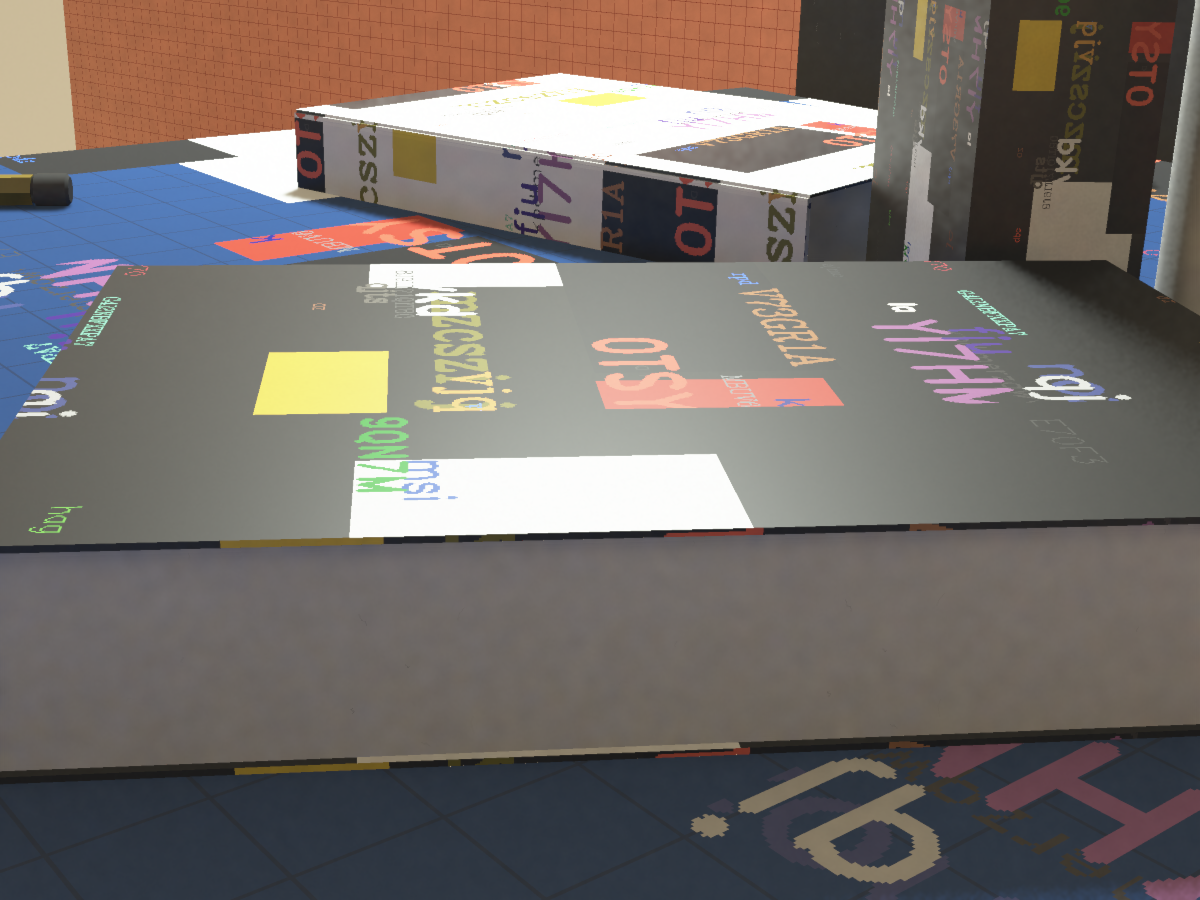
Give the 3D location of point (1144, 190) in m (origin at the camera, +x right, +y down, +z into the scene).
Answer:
(0.121, -0.058, 0.363)

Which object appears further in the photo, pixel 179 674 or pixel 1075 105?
pixel 1075 105

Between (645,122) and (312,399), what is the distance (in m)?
0.320

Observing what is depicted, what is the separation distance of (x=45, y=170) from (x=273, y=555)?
430 mm

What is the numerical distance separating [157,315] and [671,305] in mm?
93

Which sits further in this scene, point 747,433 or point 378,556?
point 747,433

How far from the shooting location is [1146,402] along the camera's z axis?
25.8 cm

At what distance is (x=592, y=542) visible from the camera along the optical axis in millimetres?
206

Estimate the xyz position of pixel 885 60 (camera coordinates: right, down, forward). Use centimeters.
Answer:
(7.6, -10.4, 43.6)

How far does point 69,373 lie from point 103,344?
0.053 feet

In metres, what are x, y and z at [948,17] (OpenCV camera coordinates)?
(0.080, -0.100, 0.377)

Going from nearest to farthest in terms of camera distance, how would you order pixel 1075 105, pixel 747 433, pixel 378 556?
pixel 378 556 → pixel 747 433 → pixel 1075 105

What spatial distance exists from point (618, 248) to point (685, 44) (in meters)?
3.419

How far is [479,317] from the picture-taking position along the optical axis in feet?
0.969

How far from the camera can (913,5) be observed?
1.338ft

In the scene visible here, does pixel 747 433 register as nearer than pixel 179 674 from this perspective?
No

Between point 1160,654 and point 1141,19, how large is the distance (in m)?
0.180

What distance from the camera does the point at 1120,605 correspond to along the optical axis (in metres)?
0.218

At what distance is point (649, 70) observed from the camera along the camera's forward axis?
3865 mm

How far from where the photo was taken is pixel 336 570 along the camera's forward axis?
204 millimetres

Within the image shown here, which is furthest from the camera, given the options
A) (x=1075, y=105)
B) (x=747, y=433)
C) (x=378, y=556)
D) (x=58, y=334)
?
(x=58, y=334)

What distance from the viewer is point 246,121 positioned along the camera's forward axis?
481.9 centimetres

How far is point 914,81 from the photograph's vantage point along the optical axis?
0.407 meters
